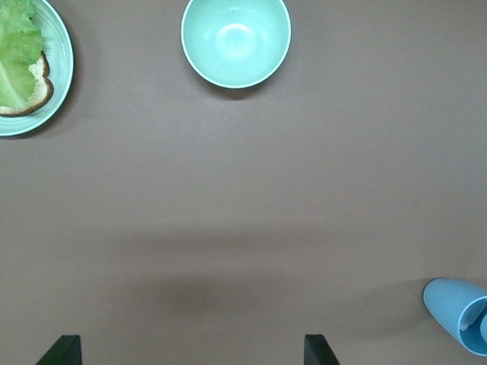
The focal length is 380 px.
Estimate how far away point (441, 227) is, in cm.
55.3
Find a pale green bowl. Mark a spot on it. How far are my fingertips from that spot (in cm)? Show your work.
Where the fingertips would meet: pixel (194, 343), depth: about 16.4 cm
Pale green bowl: pixel (235, 30), depth: about 51.0 cm
Ahead = object depth - fingertip depth = 51.0 - 16.4 = 34.6 cm
Right of the fingertips: about 3.5 cm
Down from the fingertips: about -29.2 cm
Distance = sqrt(ahead^2 + right^2 + down^2) = sqrt(34.6^2 + 3.5^2 + (-29.2)^2) = 45.4 cm
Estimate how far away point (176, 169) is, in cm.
53.9
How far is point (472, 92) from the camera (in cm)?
52.9
